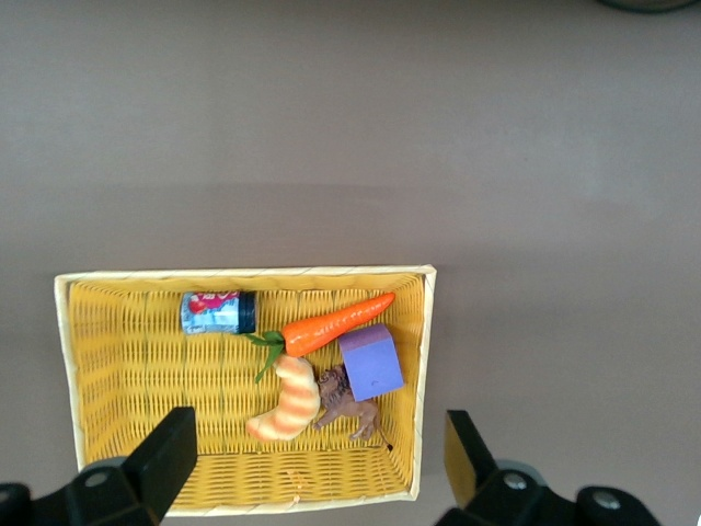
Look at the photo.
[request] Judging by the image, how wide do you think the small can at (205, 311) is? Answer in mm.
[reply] 43mm
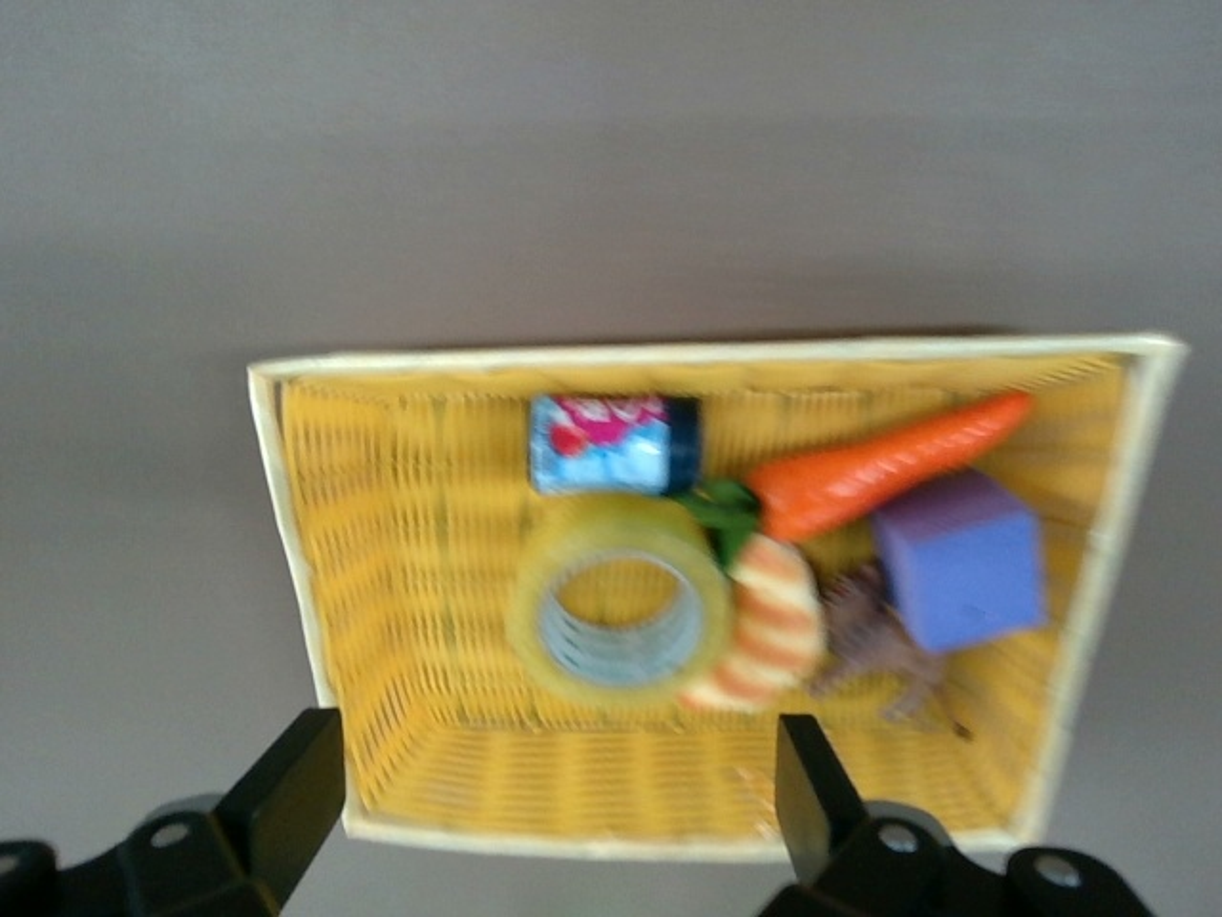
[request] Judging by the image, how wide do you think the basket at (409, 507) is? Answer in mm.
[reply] 382mm
